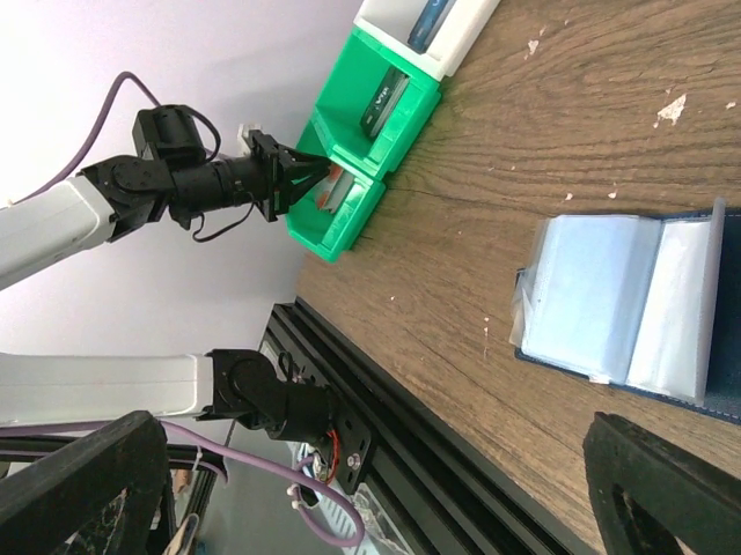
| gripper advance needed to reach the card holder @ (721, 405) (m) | 0.10 |
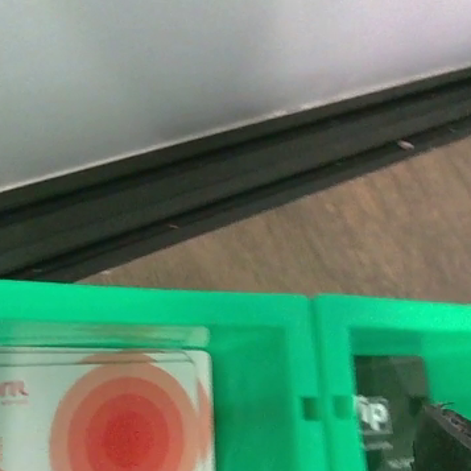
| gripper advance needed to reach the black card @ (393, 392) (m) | 0.12 |
